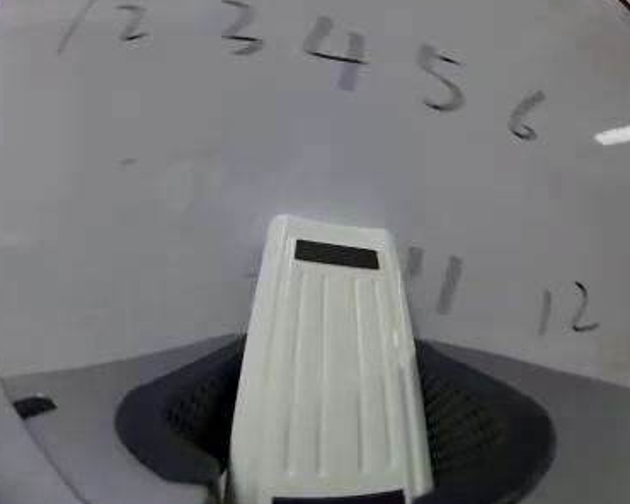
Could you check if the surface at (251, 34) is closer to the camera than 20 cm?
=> Yep
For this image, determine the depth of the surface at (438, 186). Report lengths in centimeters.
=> About 11.6 cm
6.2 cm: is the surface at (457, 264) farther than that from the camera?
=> Yep
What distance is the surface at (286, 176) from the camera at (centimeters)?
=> About 11.2 cm
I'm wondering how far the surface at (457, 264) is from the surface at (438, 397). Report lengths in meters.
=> About 0.070 m
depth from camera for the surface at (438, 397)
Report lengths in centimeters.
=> About 7.2 cm
